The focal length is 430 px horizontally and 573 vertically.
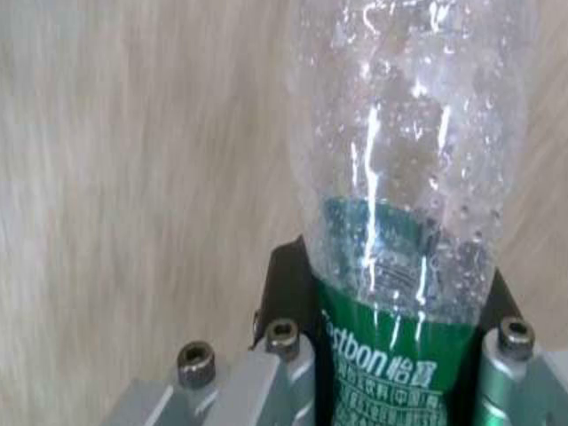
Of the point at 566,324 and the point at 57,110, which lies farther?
the point at 57,110

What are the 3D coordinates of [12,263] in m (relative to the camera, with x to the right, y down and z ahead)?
(-0.176, 0.026, 0.303)

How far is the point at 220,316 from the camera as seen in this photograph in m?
0.278

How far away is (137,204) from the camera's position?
294 millimetres

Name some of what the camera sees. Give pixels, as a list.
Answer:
- green label (404, 218)

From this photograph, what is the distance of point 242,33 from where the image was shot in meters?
0.294

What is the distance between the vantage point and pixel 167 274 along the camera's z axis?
11.26 inches

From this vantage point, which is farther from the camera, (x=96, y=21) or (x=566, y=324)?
(x=96, y=21)

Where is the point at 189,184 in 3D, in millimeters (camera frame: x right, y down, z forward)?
(-60, -13, 290)

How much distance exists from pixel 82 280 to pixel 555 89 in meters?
0.318

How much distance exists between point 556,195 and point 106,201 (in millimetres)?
289

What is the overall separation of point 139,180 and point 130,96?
43mm

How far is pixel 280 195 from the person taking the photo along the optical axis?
0.917 ft

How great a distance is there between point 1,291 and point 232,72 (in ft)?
0.610

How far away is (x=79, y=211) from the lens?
29.9 cm

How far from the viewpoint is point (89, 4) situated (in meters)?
0.312

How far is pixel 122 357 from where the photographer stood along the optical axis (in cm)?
28.5
